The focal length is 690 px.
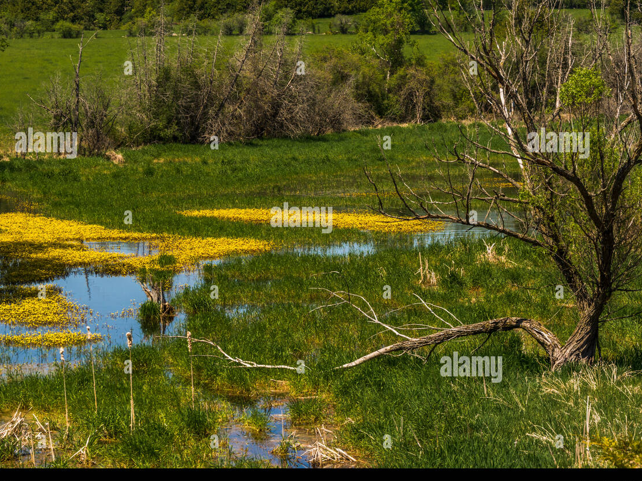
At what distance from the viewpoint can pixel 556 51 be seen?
30.5ft

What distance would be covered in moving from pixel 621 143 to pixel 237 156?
29.7 m

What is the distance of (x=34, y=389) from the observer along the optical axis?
8740 millimetres

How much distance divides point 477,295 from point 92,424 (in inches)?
329

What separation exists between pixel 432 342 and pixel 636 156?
3112mm

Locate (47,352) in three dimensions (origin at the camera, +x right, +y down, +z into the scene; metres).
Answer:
(-4.27, 1.75, 10.69)

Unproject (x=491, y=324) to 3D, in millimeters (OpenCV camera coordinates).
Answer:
(2054, 1013, 8399)

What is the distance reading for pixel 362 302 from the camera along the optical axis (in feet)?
42.8

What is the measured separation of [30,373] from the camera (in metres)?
9.58

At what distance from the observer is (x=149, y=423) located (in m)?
7.43

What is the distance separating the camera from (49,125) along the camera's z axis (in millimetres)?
40201

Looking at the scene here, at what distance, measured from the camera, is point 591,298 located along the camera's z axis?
27.4 ft

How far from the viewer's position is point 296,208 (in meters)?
24.0

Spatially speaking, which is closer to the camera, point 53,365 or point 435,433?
point 435,433

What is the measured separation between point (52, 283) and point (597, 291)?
449 inches

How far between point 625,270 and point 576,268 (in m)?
0.57

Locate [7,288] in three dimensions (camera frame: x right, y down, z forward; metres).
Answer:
(-6.62, 1.01, 14.41)

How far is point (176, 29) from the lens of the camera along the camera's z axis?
7374 cm

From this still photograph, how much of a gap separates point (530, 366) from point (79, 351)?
22.1 ft

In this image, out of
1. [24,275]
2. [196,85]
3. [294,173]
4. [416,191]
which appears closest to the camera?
[24,275]

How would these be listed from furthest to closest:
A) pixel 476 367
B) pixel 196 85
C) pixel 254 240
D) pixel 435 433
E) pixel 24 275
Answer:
pixel 196 85 > pixel 254 240 > pixel 24 275 > pixel 476 367 > pixel 435 433

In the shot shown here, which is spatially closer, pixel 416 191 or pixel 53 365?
pixel 53 365

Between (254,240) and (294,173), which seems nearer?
(254,240)
